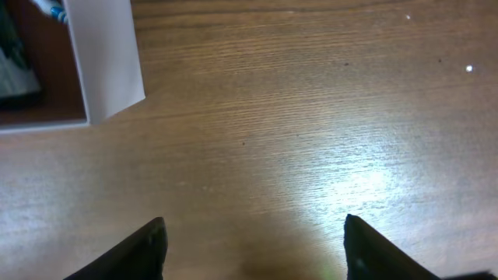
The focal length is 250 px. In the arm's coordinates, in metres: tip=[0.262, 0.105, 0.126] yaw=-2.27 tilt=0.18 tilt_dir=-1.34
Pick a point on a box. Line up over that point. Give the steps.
Box: pixel (90, 93)
Spot straight below the gripper: (231, 134)
Offset right in the image ~ -0.071 m
Offset up in the image ~ 0.047 m
Image right, in the arm's axes = (cos(yaw), sin(yaw)) = (cos(-2.27), sin(-2.27)) = (-0.644, -0.765)
Image up, in the arm's axes = (-sin(yaw), cos(yaw)) = (0.765, -0.644)
Move = offset right * image right + offset up * image up = -0.071 * (-0.644, -0.765) + 0.047 * (0.765, -0.644) = (0.082, 0.024) m
Target = tip + move = (0.262, 0.105) + (0.082, 0.024) = (0.344, 0.129) m
Length of the move = sqrt(0.082**2 + 0.024**2) = 0.085 m
Lined up before the move (within 0.02 m)? 0.085 >= 0.02, so no
